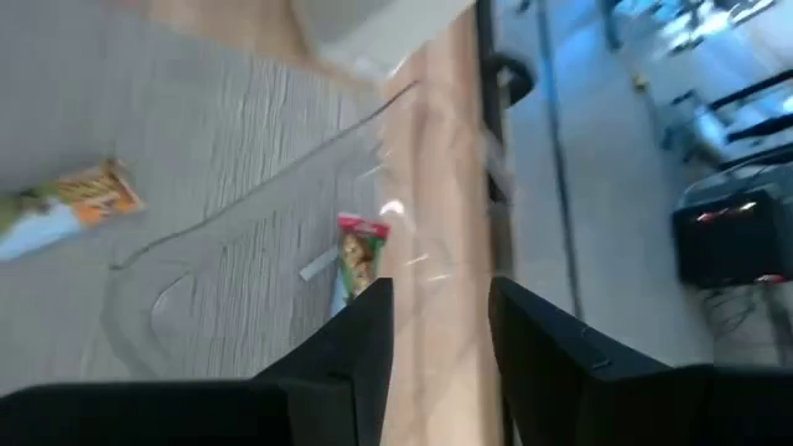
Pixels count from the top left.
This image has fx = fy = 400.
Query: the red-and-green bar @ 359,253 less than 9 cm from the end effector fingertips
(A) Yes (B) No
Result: B
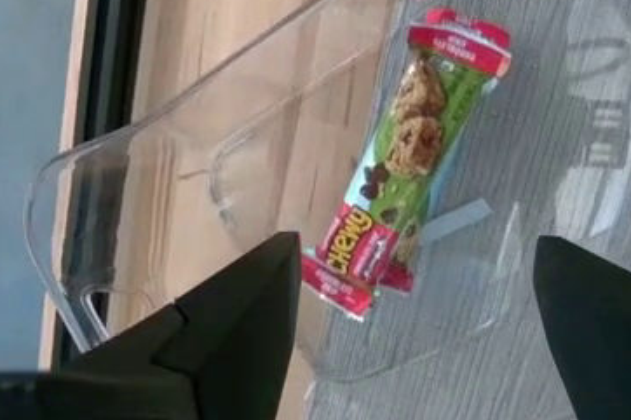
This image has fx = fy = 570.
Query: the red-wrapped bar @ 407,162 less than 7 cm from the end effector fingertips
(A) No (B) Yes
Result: A
